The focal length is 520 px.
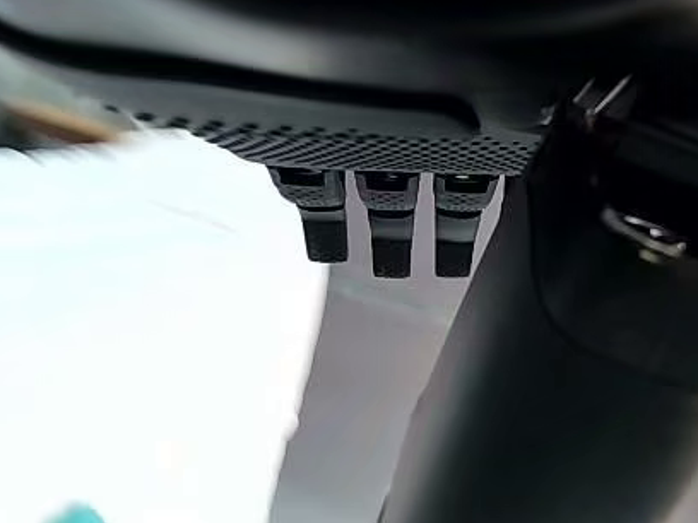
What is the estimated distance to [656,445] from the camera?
0.06 metres

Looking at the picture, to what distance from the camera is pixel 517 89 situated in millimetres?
63

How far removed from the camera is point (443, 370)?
0.09 meters

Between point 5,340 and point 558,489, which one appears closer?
point 558,489

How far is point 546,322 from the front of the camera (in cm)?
6.5

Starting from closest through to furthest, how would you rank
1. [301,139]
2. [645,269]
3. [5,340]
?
1. [645,269]
2. [301,139]
3. [5,340]

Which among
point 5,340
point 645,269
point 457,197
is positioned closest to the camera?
point 645,269

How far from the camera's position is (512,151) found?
0.08 meters

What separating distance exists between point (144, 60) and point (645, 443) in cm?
7.8

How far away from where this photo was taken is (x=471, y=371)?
0.258 feet

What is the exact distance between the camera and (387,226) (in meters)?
0.17

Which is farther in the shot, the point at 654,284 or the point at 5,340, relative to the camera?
the point at 5,340

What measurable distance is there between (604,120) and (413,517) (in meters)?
0.07

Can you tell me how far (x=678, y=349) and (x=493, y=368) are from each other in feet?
0.08

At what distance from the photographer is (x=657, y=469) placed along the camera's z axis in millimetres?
64

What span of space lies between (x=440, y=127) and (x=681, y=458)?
0.06 metres

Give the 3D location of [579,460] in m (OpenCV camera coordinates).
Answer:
(0.032, 0.028, 0.068)

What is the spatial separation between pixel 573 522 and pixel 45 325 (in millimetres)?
406

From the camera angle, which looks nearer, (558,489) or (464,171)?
(558,489)

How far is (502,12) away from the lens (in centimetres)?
5.5

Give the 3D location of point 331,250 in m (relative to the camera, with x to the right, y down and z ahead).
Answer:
(-0.005, -0.003, 0.166)

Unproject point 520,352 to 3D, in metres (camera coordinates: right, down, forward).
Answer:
(0.024, 0.013, 0.069)

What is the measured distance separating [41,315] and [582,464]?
0.41m
